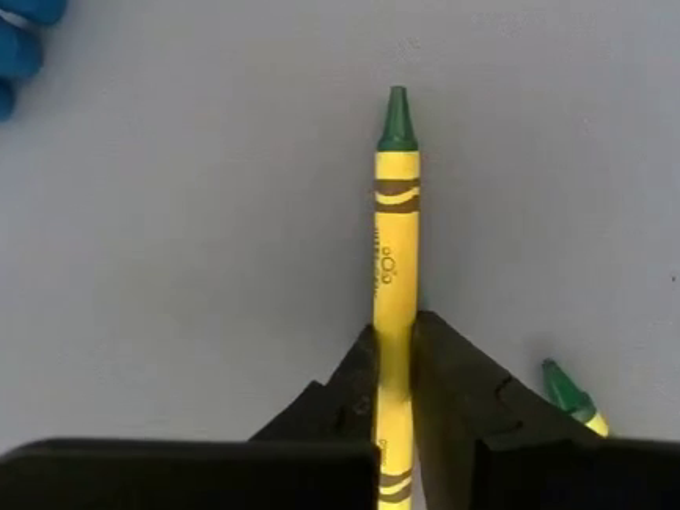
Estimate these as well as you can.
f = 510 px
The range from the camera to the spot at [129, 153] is 3.9 inches.
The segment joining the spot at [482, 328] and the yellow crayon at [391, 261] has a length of 1.0 inches.
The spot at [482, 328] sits 4.1 inches from the camera.
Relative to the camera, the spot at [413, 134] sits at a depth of 3.7 inches.
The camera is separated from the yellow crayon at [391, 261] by 3.7 inches.
